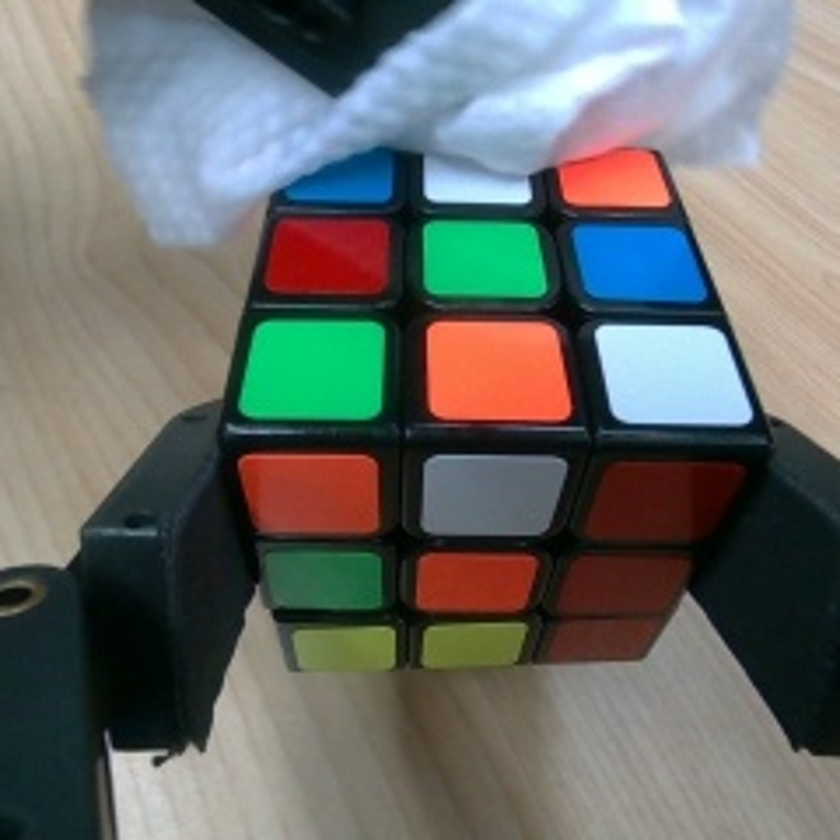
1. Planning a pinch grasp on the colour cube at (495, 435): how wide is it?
4.9 cm
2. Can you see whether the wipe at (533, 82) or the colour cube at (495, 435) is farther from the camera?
The wipe
